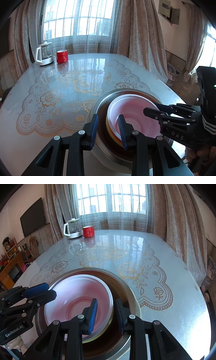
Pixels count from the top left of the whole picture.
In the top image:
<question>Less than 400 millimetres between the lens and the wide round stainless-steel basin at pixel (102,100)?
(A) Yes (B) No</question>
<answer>(A)</answer>
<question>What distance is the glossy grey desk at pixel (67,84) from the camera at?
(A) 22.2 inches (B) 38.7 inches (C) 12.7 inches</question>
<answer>(C)</answer>
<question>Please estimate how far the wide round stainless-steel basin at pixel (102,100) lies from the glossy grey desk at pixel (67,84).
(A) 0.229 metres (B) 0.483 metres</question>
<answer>(A)</answer>
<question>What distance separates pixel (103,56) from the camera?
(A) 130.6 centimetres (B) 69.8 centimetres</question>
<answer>(B)</answer>
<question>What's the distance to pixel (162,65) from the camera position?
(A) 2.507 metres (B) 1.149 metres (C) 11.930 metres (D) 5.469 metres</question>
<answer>(B)</answer>
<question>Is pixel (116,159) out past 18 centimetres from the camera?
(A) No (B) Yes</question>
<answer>(A)</answer>
